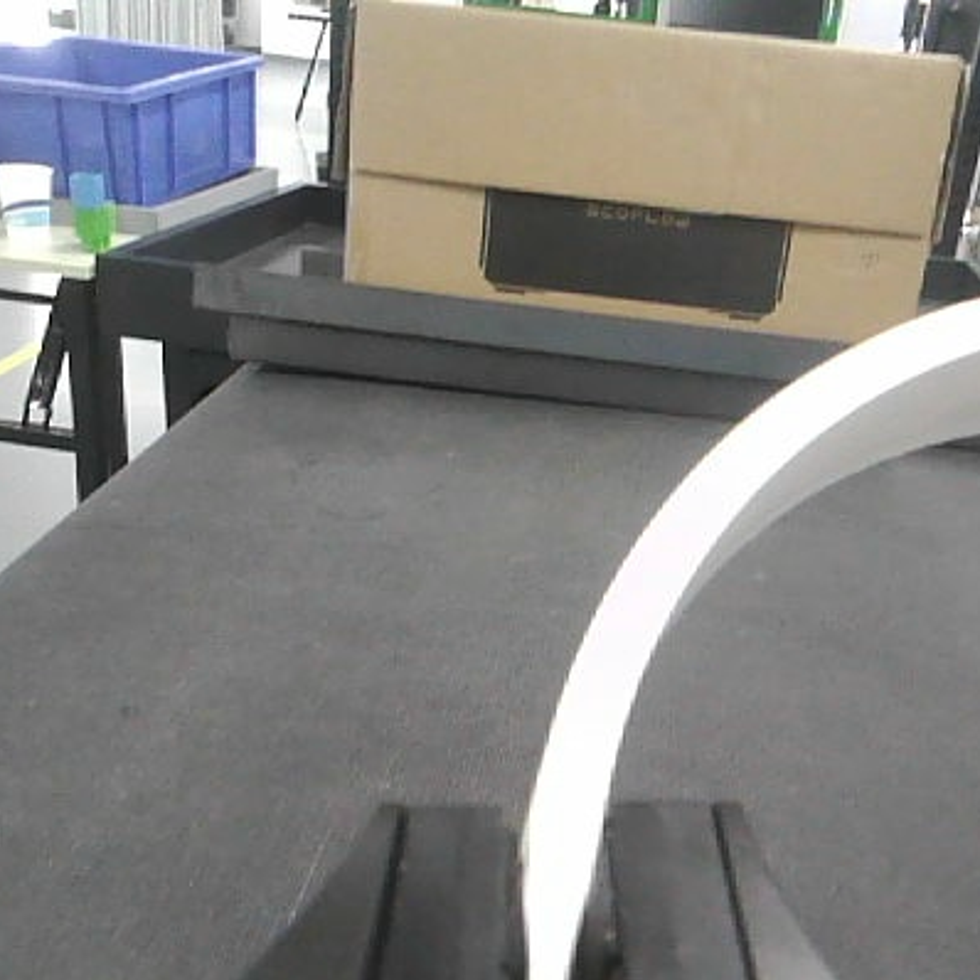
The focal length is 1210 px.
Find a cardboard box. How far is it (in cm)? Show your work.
Pixel: (626, 171)
Edges: (354, 137), (936, 203)
Span in pixels = sqrt((936 - 354)^2 + (203 - 137)^2) = 586 px
True span: about 44.6 cm
Distance = focal length * true span / span in pixels = 1210 * 44.6 / 586 = 92.1 cm
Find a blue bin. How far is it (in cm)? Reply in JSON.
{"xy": [156, 116], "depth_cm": 152.3}
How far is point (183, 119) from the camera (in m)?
1.585
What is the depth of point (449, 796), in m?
0.514
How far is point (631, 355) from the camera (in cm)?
95.1
